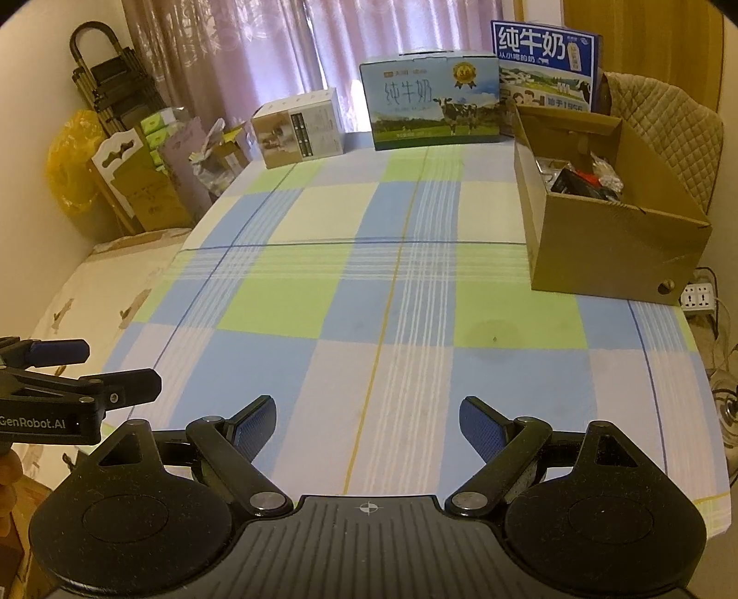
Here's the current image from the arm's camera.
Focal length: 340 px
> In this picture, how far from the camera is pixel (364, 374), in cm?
34.1 centimeters
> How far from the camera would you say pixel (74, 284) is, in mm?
1181 millimeters
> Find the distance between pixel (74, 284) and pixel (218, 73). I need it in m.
1.278 meters
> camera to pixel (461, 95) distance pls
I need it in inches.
22.2 inches
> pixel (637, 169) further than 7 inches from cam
yes
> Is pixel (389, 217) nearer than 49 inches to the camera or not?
yes
